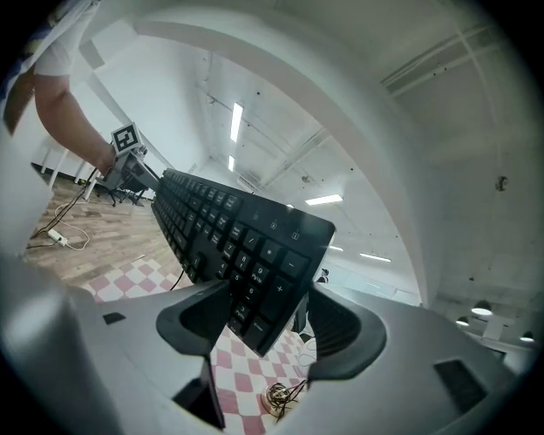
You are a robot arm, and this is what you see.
Q1. I want to know how far the spot at (267, 149) is from the camera.
A1. Roughly 3.68 m.

Q2. I want to know how far the spot at (206, 158) is from the camera.
A2. Roughly 5.50 m.

Q3. I want to know how far the spot at (216, 268) is from the camera.
A3. Roughly 0.12 m.

Q4. I want to know how far the spot at (173, 281) is from the camera.
A4. Roughly 0.59 m.

Q5. I want to know how far the spot at (238, 155) is from the camera.
A5. Roughly 4.80 m.

Q6. I want to know how far the spot at (384, 218) is from the camera.
A6. Roughly 3.23 m.

Q7. depth of the spot at (341, 207)
A7. Roughly 4.22 m.

